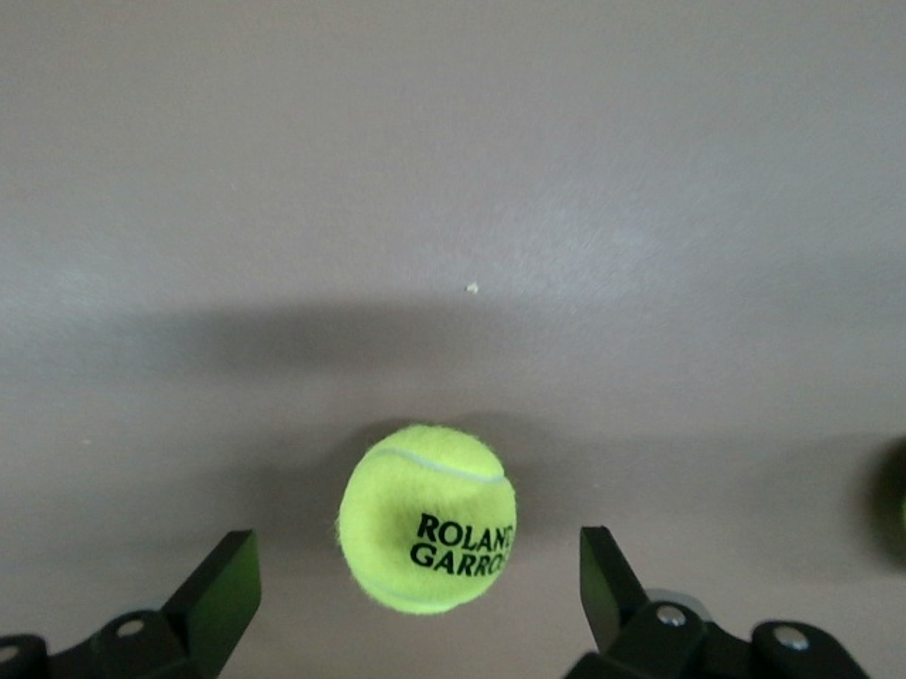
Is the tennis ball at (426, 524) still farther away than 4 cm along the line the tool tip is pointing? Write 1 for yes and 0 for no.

0

